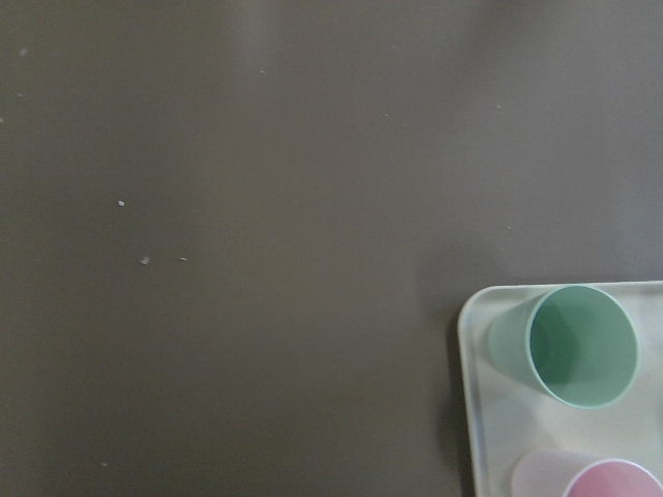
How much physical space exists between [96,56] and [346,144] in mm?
216

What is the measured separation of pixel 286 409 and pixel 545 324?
0.213 metres

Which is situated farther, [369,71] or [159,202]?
[369,71]

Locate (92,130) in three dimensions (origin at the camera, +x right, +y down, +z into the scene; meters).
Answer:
(-0.190, -0.096, 0.382)

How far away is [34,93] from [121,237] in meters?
0.138

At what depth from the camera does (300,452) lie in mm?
355

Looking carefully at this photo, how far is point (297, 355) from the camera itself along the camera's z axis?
36.7 centimetres

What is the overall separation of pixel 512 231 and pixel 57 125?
1.239 feet

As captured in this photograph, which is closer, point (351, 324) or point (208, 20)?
point (351, 324)

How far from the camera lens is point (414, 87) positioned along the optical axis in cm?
41.8

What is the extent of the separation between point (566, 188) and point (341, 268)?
209 millimetres

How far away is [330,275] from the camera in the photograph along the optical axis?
1.250 feet

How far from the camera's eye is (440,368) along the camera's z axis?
1.236 feet

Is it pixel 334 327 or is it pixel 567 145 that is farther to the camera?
pixel 567 145

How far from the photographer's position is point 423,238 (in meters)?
0.395

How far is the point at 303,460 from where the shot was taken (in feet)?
1.162

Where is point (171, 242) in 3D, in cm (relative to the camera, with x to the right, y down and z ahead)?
(-12.4, -0.7, 37.3)

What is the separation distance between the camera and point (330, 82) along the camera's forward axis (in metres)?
0.411

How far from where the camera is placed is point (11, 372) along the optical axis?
0.344m

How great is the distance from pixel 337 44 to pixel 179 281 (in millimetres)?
241

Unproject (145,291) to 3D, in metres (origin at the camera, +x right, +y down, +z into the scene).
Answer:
(-0.141, 0.030, 0.364)
